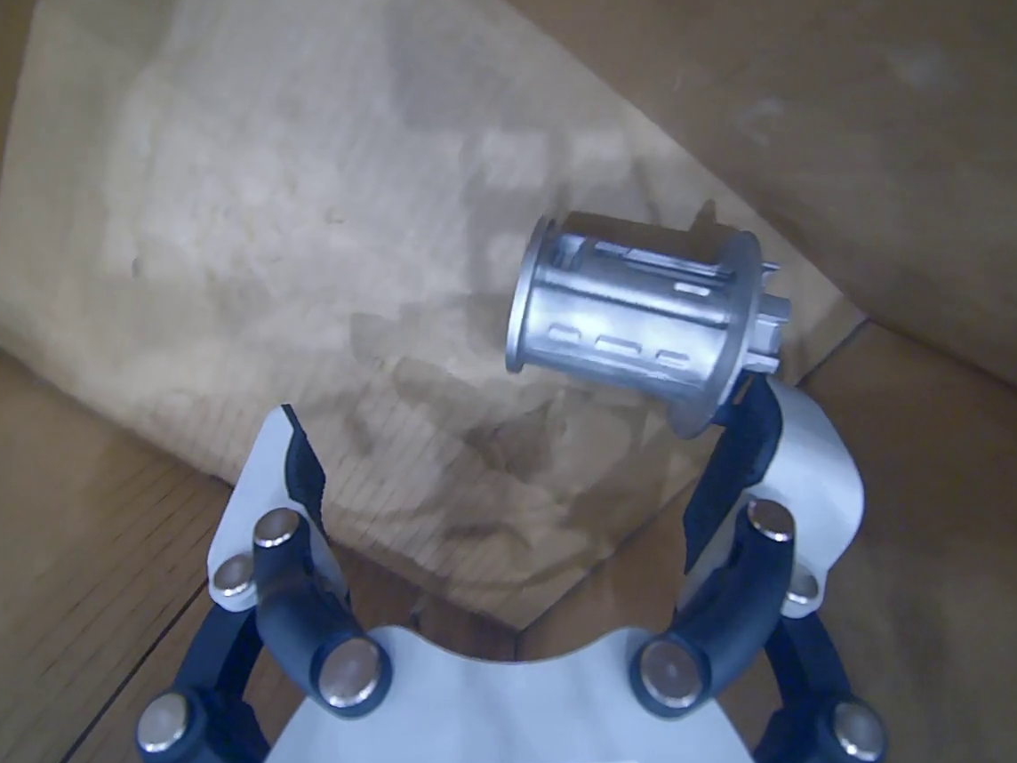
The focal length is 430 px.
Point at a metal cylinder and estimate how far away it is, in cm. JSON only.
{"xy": [635, 321], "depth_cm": 11.1}
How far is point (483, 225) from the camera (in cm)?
14.2
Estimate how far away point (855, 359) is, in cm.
15.1
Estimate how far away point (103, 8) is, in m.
0.122
